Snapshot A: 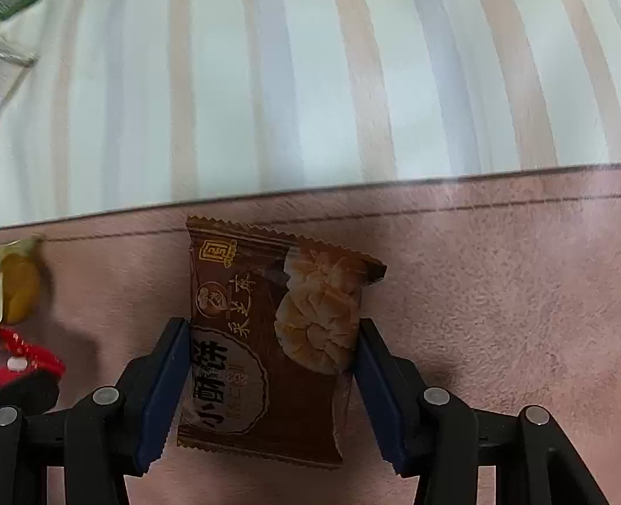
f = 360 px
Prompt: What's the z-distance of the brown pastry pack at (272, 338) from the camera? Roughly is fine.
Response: 11 centimeters

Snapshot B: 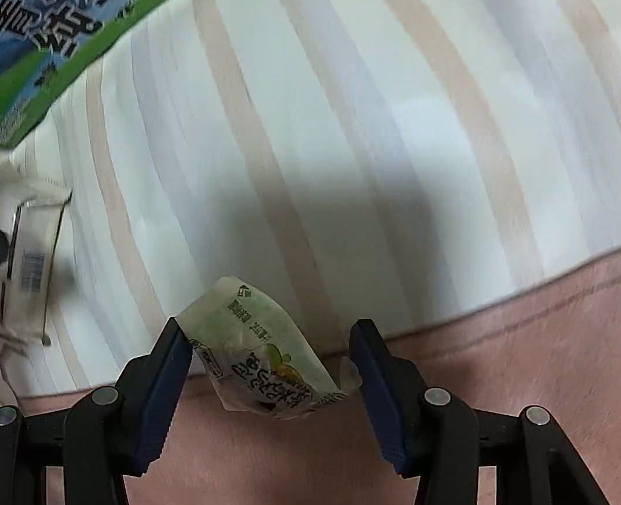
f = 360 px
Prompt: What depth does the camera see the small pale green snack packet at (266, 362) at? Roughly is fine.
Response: 11 centimeters

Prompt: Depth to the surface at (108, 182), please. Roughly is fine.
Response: 15 centimeters

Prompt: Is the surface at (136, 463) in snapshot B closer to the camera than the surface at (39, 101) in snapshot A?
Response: Yes

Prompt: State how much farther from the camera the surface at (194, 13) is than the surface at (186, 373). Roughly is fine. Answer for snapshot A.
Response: 3 centimeters

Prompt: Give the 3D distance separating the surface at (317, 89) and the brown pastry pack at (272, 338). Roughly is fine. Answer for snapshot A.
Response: 9 centimeters

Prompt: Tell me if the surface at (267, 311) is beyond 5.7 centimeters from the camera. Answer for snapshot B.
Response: Yes

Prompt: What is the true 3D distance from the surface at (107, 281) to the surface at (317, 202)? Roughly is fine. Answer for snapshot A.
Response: 10 centimeters

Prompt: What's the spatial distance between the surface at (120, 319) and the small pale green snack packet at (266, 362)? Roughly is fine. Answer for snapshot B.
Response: 9 centimeters

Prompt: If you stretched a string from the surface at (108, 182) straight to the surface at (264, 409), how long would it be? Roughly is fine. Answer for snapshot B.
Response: 13 centimeters

